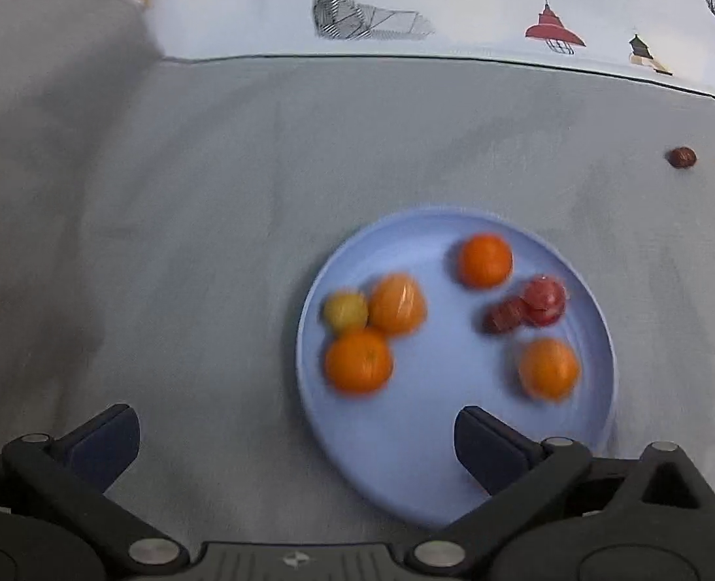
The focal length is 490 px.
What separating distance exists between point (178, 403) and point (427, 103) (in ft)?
1.037

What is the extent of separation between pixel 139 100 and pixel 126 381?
22.7 cm

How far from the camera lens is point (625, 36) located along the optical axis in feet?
1.607

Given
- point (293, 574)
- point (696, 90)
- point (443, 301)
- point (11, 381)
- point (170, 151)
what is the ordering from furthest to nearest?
point (696, 90)
point (170, 151)
point (443, 301)
point (11, 381)
point (293, 574)

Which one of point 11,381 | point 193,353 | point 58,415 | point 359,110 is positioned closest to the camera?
point 11,381

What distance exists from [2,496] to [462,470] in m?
0.235

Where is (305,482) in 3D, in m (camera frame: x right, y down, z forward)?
(-0.026, 0.103, 0.246)

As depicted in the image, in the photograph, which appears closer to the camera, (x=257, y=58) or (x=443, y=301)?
(x=443, y=301)

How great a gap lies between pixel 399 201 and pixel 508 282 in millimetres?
97

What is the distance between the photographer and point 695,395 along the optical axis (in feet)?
0.949

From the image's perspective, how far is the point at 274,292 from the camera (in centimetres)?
30.4

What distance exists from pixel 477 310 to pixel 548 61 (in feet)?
1.060

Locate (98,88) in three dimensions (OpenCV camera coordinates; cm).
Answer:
(-17.7, -14.3, 28.2)

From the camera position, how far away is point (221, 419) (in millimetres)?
261

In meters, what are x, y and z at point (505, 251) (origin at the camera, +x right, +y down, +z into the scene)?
(0.097, -0.025, 0.306)

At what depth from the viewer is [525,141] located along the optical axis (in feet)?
1.284

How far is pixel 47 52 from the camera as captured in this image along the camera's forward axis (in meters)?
0.231

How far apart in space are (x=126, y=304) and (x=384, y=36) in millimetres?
358

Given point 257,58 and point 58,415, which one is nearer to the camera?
point 58,415

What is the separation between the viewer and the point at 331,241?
12.87 inches

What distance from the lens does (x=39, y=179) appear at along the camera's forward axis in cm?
22.1

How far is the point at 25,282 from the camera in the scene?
0.206 metres

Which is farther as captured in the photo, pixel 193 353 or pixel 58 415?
pixel 193 353
